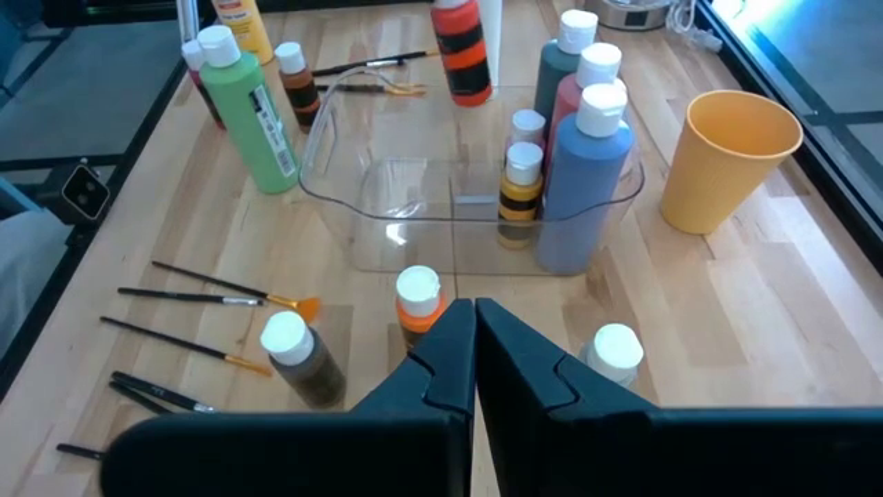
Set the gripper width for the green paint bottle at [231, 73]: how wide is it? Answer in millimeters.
47

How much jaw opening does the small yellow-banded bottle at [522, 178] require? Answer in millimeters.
32

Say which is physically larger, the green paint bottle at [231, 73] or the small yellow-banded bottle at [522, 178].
green paint bottle

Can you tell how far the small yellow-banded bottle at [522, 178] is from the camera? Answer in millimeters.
348

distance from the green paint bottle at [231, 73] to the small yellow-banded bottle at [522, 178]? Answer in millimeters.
254

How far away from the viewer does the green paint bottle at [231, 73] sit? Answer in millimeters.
366

